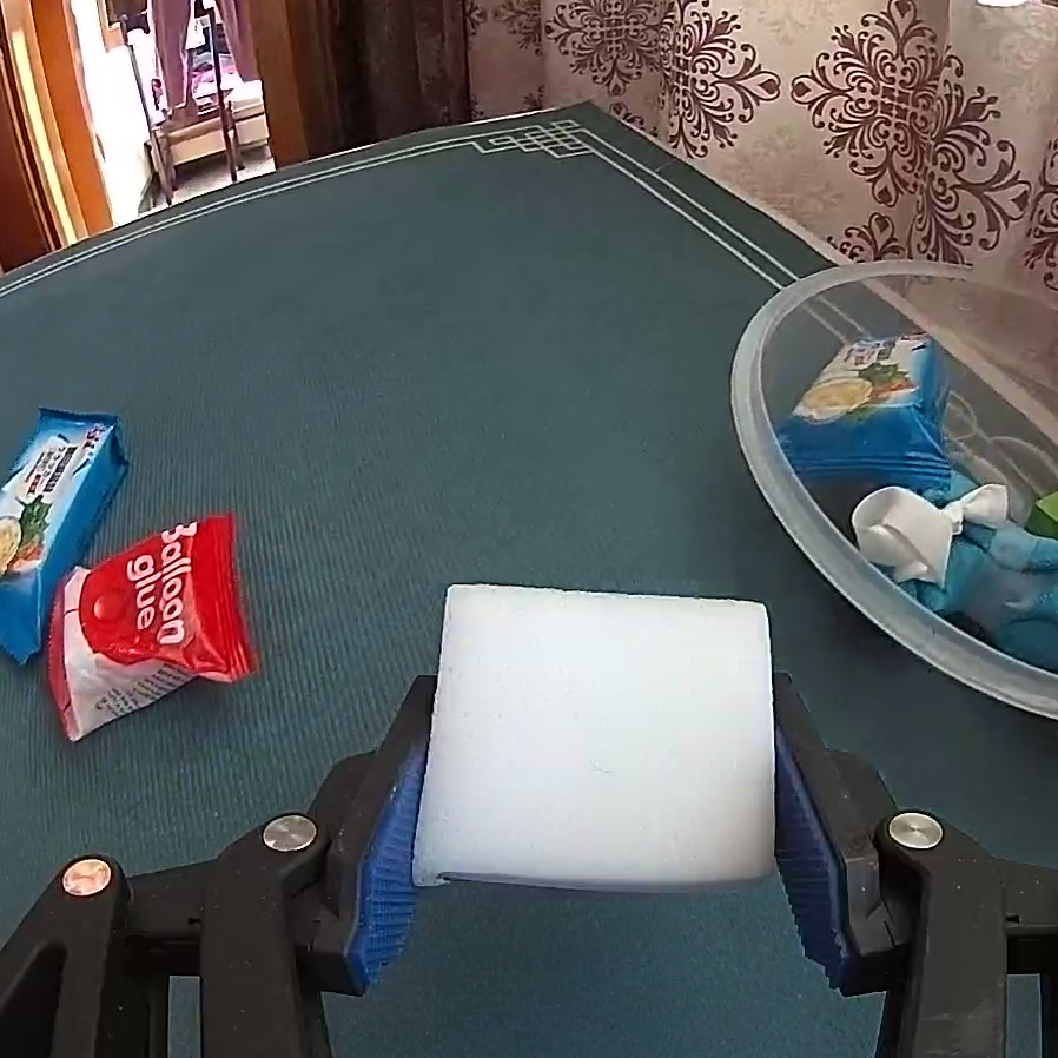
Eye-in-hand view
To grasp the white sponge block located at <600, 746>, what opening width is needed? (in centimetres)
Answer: I'd put it at 4.9 centimetres.
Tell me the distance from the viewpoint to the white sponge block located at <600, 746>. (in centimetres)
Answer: The white sponge block located at <600, 746> sits about 9.8 centimetres away.
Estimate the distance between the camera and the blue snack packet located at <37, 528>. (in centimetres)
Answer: The depth is 19.6 centimetres.
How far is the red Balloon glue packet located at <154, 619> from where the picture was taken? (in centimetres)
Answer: Roughly 17.3 centimetres from the viewpoint.
